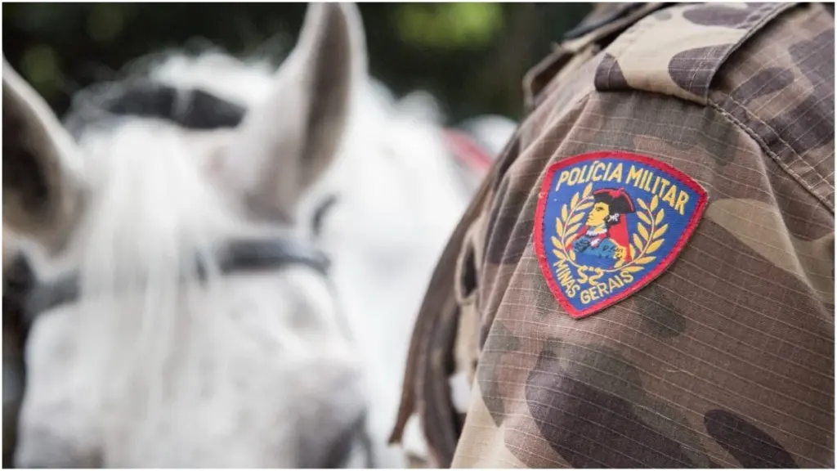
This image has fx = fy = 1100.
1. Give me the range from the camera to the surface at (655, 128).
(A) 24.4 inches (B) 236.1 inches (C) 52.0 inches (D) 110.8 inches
A
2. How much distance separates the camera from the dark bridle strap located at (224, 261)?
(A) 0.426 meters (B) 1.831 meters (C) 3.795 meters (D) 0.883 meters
D
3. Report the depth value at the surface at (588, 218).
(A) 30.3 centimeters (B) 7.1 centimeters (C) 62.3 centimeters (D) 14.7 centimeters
C
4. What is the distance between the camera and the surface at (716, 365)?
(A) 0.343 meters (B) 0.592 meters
B
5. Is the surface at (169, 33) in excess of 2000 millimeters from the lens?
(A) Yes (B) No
B
